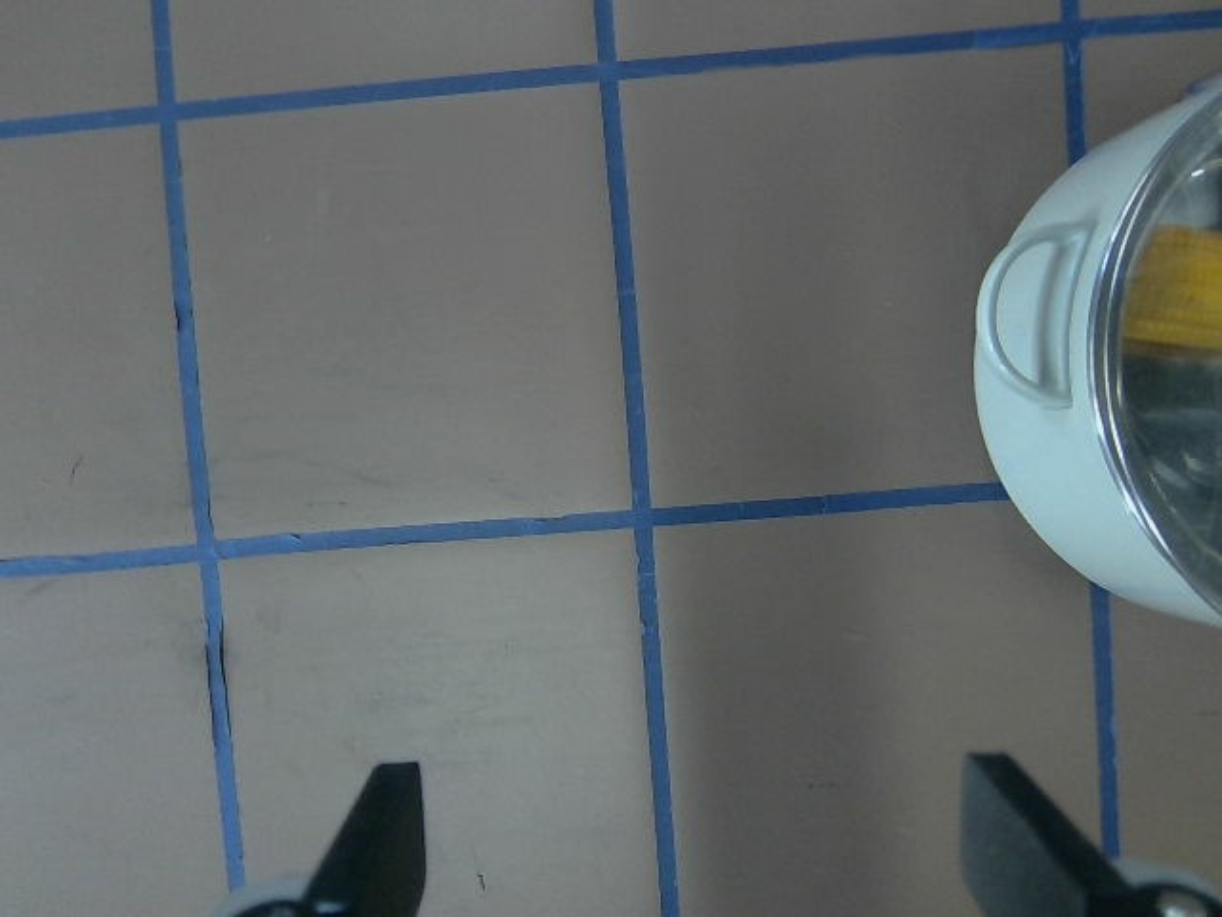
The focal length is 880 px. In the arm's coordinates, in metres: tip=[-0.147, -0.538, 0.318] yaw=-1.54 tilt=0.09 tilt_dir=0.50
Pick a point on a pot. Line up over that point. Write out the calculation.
Pot: at (1100, 297)
Where the gripper would land: (664, 553)
Error right in the picture ≈ 0.165 m
Error up in the picture ≈ 0.113 m
Picture right, in the arm's axes = (cos(yaw), sin(yaw)) = (cos(-1.54), sin(-1.54)) = (0.031, -1.000)
Picture up, in the arm's axes = (-sin(yaw), cos(yaw)) = (1.000, 0.031)
Move = error right × picture right + error up × picture up = 0.165 × (0.031, -1.000) + 0.113 × (1.000, 0.031) = (0.118, -0.161) m
Target = tip + move = (-0.147, -0.538) + (0.118, -0.161) = (-0.029, -0.699) m
Length of the move = √(0.118² + (-0.161)²) = 0.200 m
Lined up before moving (within 0.02 m)? 0.200 ≥ 0.02, so no
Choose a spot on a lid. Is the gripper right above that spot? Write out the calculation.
Lid: at (1159, 281)
Where the gripper would land: (664, 553)
Error right in the picture ≈ 0.207 m
Error up in the picture ≈ 0.125 m
Picture right, in the arm's axes = (cos(yaw), sin(yaw)) = (cos(-1.54), sin(-1.54)) = (0.031, -1.000)
Picture up, in the arm's axes = (-sin(yaw), cos(yaw)) = (1.000, 0.031)
Move = error right × picture right + error up × picture up = 0.207 × (0.031, -1.000) + 0.125 × (1.000, 0.031) = (0.131, -0.203) m
Target = tip + move = (-0.147, -0.538) + (0.131, -0.203) = (-0.016, -0.741) m
Length of the move = √(0.131² + (-0.203)²) = 0.242 m
Lined up (within 0.02 m)? 0.242 ≥ 0.02, so no
